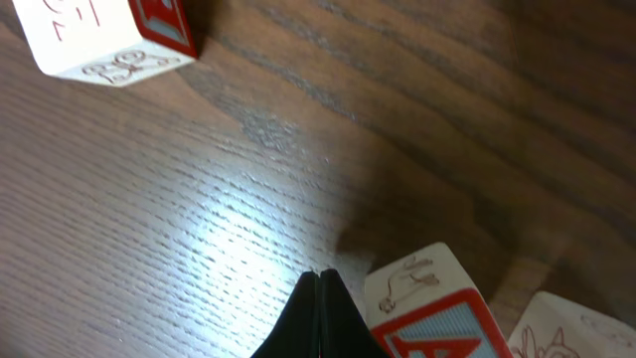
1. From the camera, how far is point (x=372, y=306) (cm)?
Approximately 9.2 cm.
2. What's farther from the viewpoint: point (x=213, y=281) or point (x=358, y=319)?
Point (x=213, y=281) is more distant.
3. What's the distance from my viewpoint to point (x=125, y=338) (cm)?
Point (x=125, y=338) sits about 12.8 cm away.
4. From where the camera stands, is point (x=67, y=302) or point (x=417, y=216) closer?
point (x=417, y=216)
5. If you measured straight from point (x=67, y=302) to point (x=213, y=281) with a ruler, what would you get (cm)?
6.4 cm
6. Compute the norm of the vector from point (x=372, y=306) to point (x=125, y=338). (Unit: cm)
About 10.3 cm apart.
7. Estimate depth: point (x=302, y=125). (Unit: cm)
The depth is 10.4 cm.
